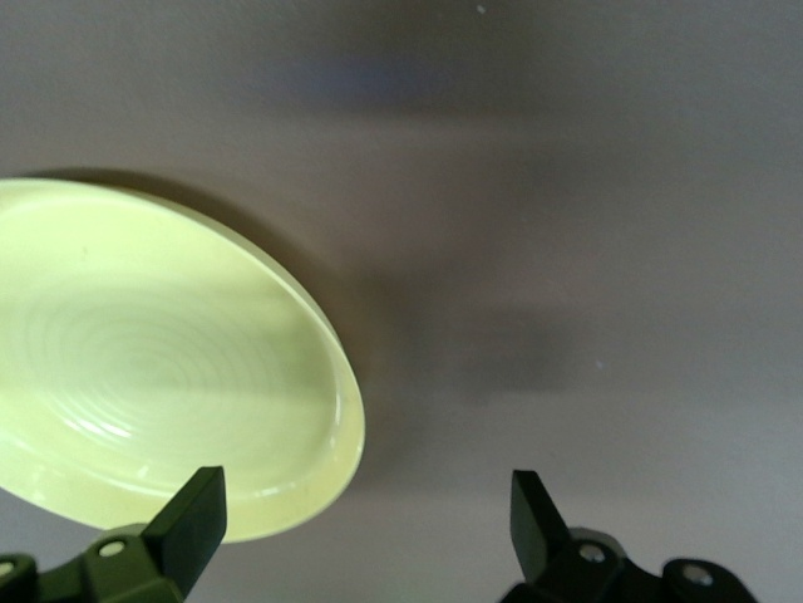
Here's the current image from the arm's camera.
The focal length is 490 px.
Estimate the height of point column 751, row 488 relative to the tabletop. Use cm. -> Its height is 0.0 cm.
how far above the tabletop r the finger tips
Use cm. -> The tips are 5.0 cm up.
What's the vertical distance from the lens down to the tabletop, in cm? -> The camera is at 15.7 cm.
